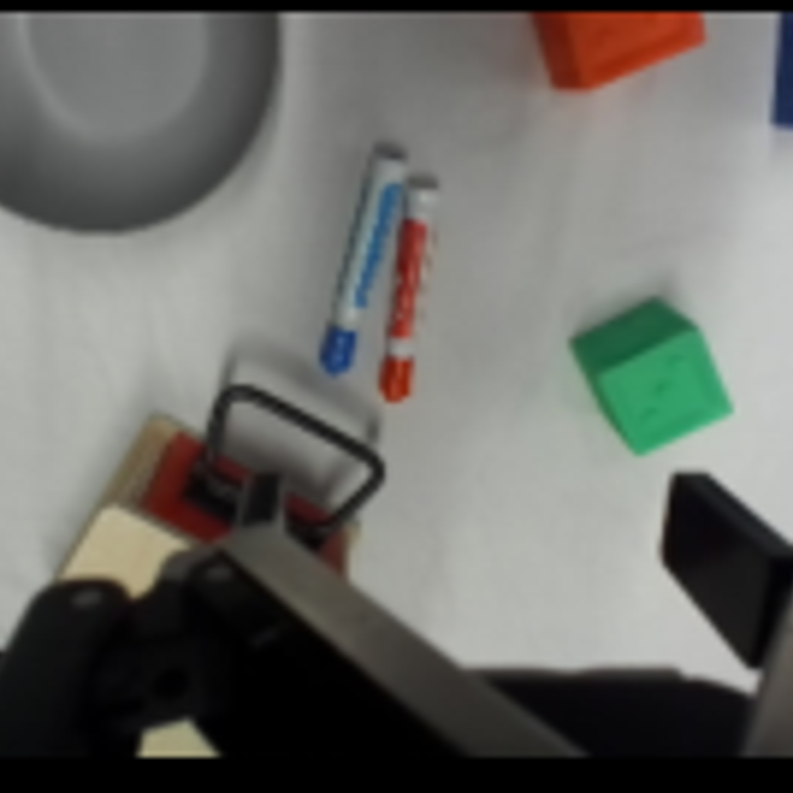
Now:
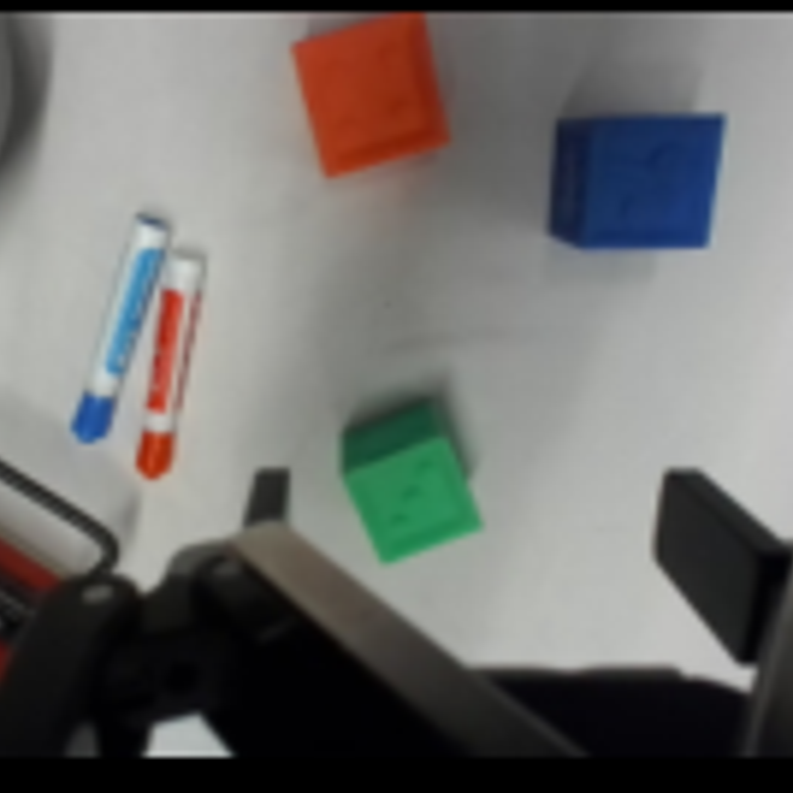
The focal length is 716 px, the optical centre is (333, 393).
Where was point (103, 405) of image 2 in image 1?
[347, 338]
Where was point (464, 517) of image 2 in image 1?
[714, 405]
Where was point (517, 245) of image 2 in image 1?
[741, 139]
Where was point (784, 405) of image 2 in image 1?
out of view
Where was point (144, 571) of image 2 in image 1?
[385, 490]
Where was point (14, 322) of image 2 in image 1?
[261, 269]
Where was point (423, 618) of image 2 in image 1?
[646, 509]
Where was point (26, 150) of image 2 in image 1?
[269, 104]
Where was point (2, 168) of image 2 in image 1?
[247, 124]
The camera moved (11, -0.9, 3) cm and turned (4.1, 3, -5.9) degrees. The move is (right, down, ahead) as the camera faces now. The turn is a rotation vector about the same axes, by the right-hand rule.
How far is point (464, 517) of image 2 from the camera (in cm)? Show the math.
Same point in image 1: (714, 405)
Lens distortion: small
Corrected for the turn = (714, 405) rotated by (-4.1, -3, 5.9) degrees = (663, 492)
Parallax in x = 663 − 464 = 199 px
Pixels from centre = 663 − 333 = 330 px
Depth = (focal length × move right − pixels from centre × move ahead) ÷ parallax = (716 × 11 − 330 × 3) ÷ 199 = (7876 − 990) ÷ 199 = 6886 ÷ 199 = 34.6 cm
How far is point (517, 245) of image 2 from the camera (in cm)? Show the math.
Same point in image 1: (741, 139)
Lens distortion: small
Corrected for the turn = (741, 139) rotated by (-4.1, -3, 5.9) degrees = (705, 240)
Parallax in x = 705 − 517 = 188 px
Pixels from centre = 705 − 333 = 372 px
Depth = (focal length × move right − pixels from centre × move ahead) ÷ parallax = (716 × 11 − 372 × 3) ÷ 188 = (7876 − 1116) ÷ 188 = 6760 ÷ 188 = 36.0 cm
